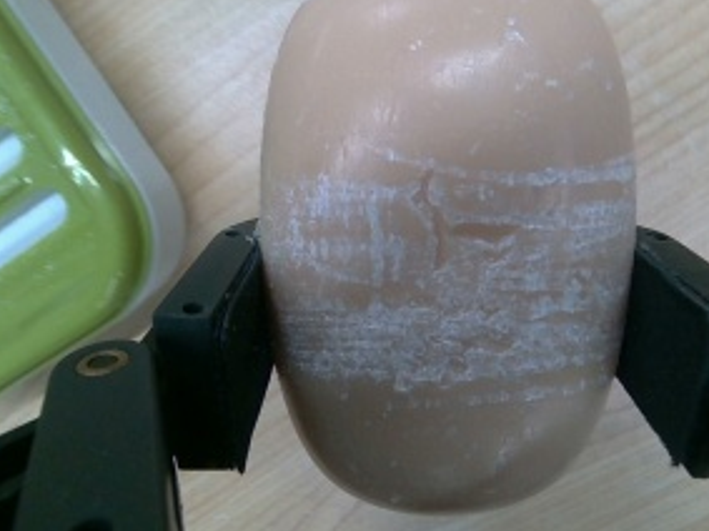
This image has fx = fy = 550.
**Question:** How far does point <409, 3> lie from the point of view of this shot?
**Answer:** 0.071 m.

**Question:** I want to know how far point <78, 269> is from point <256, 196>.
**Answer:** 0.045 m.

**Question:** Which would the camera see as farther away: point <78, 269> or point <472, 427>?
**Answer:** Point <78, 269>.

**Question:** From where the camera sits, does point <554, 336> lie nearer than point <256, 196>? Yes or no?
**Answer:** Yes.

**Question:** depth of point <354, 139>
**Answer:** 0.070 m.

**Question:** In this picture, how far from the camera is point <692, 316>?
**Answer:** 0.070 m.

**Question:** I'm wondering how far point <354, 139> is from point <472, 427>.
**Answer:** 0.044 m.

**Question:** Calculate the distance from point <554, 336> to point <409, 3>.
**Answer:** 0.050 m.

